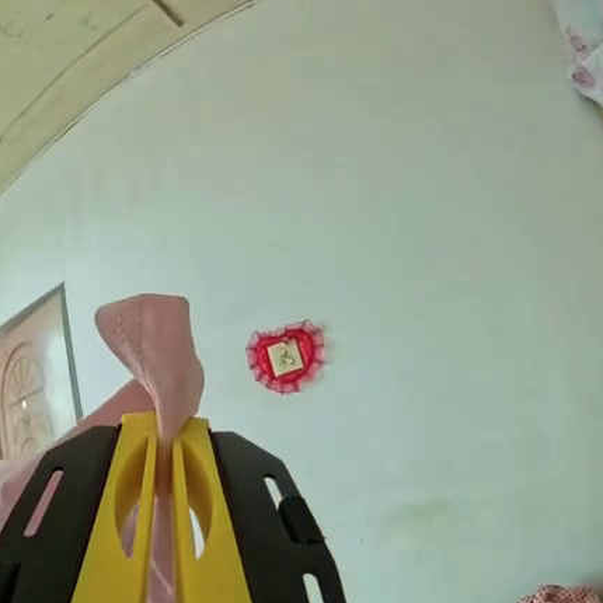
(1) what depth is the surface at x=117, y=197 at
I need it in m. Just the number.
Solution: 2.143
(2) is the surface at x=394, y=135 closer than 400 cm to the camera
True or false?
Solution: True.
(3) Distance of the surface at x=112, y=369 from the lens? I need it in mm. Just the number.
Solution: 1888
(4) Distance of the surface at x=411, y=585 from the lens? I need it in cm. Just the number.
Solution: 128.8
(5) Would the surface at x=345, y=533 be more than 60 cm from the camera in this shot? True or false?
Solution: True.
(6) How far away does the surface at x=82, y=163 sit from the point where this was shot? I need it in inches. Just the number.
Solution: 91.5
